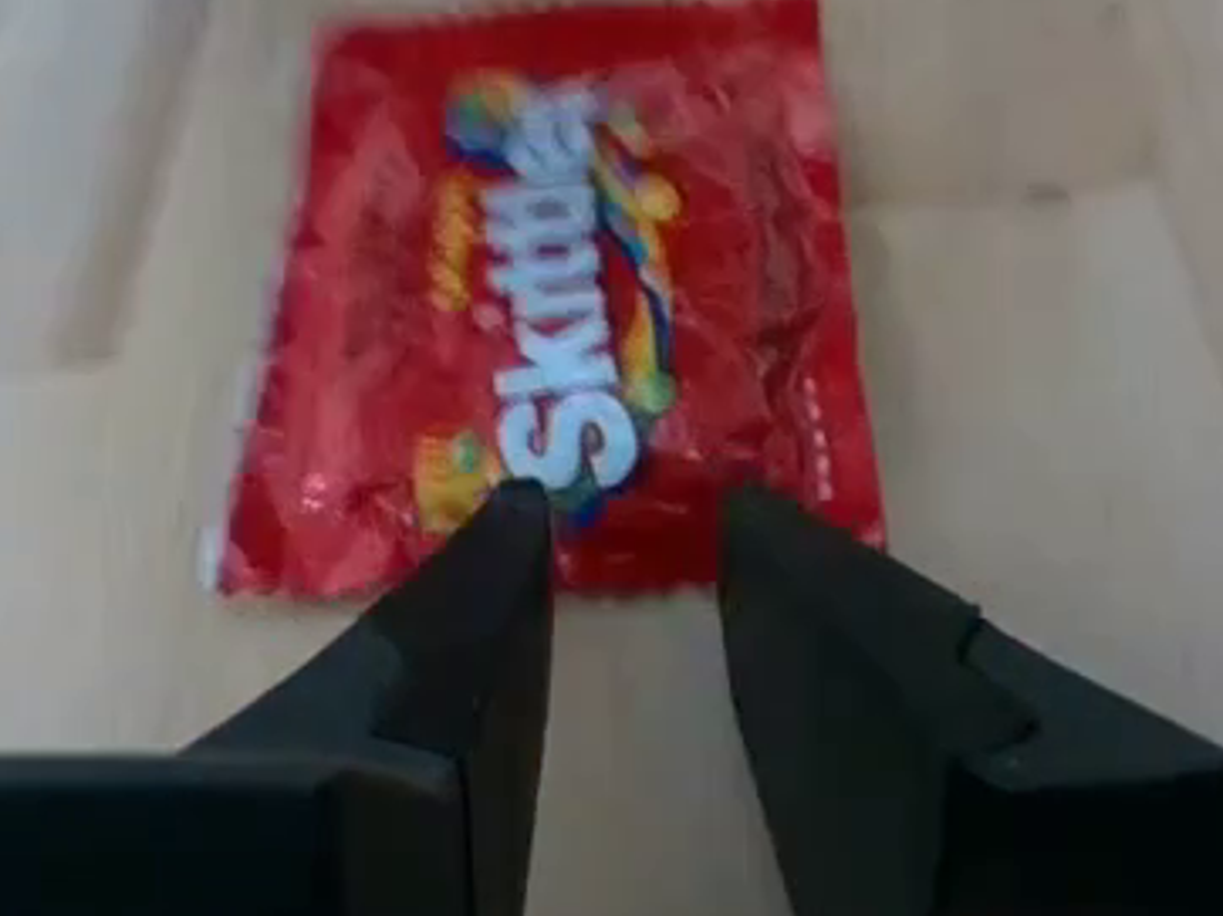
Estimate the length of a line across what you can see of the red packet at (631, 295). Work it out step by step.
Physical size ≈ 6.8 cm
Endpoints: (278, 320), (848, 281)
Apparent size = sqrt((848 - 278)^2 + (320 - 281)^2) = 571 px
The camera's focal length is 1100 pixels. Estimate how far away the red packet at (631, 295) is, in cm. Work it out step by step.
Depth = focal length * physical size / apparent size = 1100 * 6.8 / 571 = 13.1 cm
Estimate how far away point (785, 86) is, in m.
0.14
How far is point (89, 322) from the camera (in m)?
0.15
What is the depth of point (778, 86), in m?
0.14
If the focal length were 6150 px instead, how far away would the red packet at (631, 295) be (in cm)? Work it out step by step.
Depth = focal length * physical size / apparent size = 6150 * 6.8 / 571 = 73.2 cm
